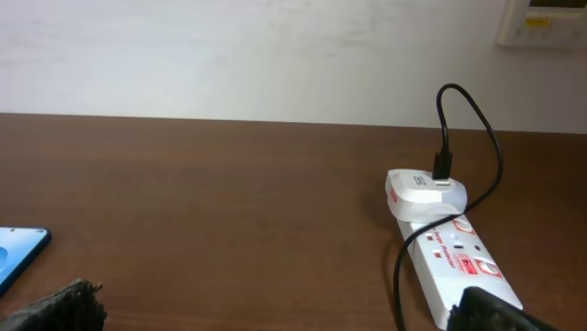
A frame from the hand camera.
- please estimate depth for the surface at (397, 30)
Give it in cm. A rough figure will do.
= 56
- What's the camera's distance to the surface at (285, 5) in cm? A rough figure will do.
= 54
- I'd like the distance from the camera to the surface at (190, 9). Give it in cm. A rough figure will do.
= 54
- In this image, which is closer: the surface at (389, 230) or the surface at (562, 113)?
= surface at (389, 230)
- What's the range from the camera to the surface at (291, 29) in cm? A rough figure will do.
= 56
- So how far away from us is the surface at (211, 76) in this picture in cm? A rough figure will do.
= 59
